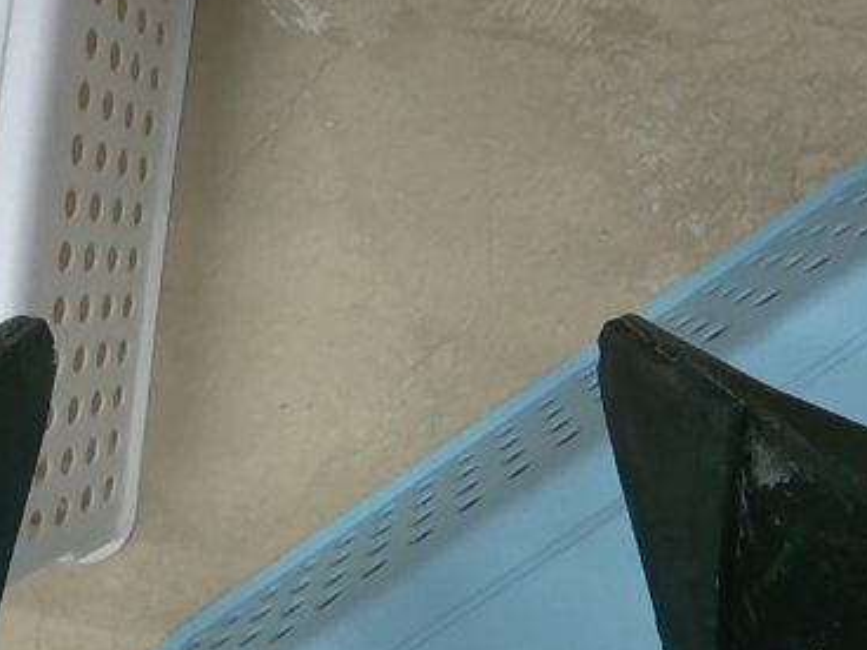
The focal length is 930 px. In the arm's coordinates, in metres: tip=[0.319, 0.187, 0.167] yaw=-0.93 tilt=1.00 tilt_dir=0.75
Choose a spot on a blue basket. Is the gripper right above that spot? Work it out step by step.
Blue basket: pixel (460, 637)
Spot straight below the gripper: (407, 330)
Gap right in the image ≈ 0.019 m
Gap up in the image ≈ -0.070 m
Image right, in the arm's axes = (cos(yaw), sin(yaw)) = (cos(-0.93), sin(-0.93)) = (0.598, -0.802)
Image up, in the arm's axes = (-sin(yaw), cos(yaw)) = (0.802, 0.598)
Move = gap right × image right + gap up × image up = 0.019 × (0.598, -0.802) + (-0.070) × (0.802, 0.598) = (-0.045, -0.057) m
Goal = tip + move = (0.319, 0.187) + (-0.045, -0.057) = (0.274, 0.130) m
Length of the move = √((-0.045)² + (-0.057)²) = 0.073 m
Lined up (within 0.02 m)? 0.073 ≥ 0.02, so no
